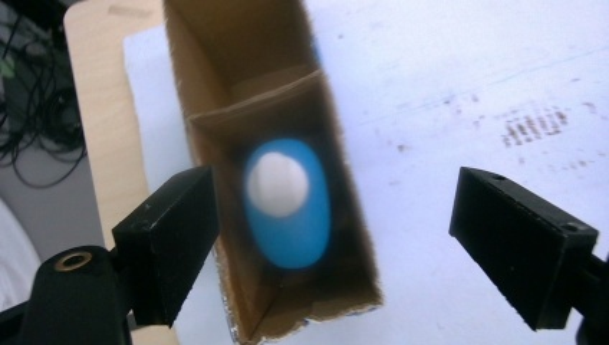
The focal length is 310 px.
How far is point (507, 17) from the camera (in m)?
0.365
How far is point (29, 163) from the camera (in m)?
1.147
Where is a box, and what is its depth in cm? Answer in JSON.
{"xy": [208, 86], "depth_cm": 28.4}
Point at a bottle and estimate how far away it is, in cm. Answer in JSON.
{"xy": [287, 206], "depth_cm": 16.9}
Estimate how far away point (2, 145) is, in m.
1.157
